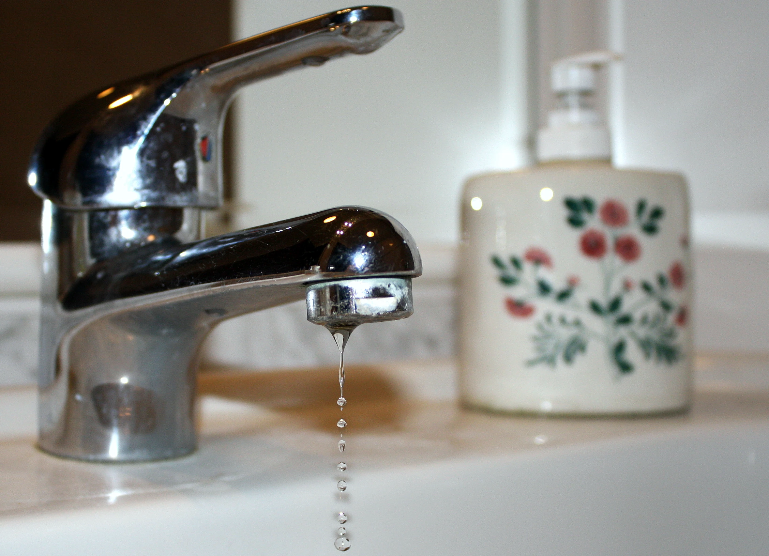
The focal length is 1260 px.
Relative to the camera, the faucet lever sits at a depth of 43 cm.
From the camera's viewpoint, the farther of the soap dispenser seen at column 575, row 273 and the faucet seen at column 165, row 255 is the soap dispenser.
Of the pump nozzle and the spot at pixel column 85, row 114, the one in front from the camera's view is the spot at pixel column 85, row 114.
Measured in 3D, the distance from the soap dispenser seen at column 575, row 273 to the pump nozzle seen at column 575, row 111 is 7 cm.
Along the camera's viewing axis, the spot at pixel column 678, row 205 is 53 cm out.
